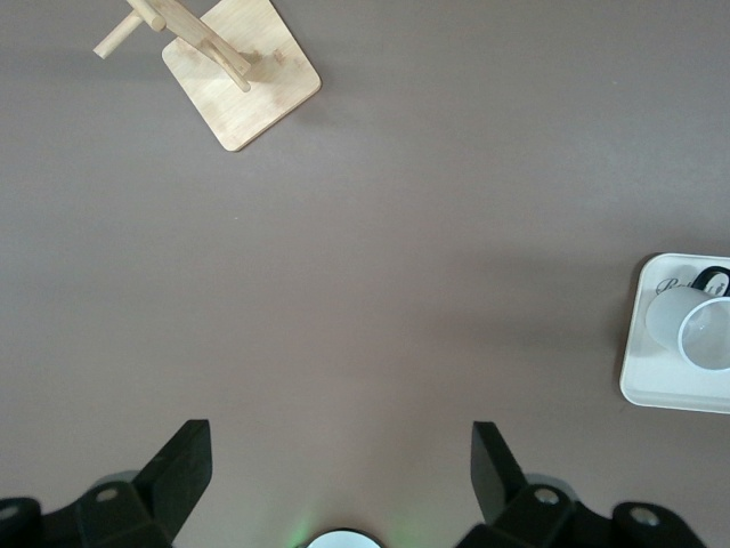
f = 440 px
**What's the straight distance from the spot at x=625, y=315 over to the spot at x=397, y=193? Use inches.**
I'd say 14.2 in.

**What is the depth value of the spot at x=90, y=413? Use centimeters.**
Close to 70.4 cm.

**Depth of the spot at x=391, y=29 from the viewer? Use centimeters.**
Depth: 56.8 cm.

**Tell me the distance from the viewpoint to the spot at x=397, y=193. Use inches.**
Estimated at 23.9 in.

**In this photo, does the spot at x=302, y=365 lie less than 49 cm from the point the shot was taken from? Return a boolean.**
false

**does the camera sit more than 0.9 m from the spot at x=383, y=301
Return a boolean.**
false

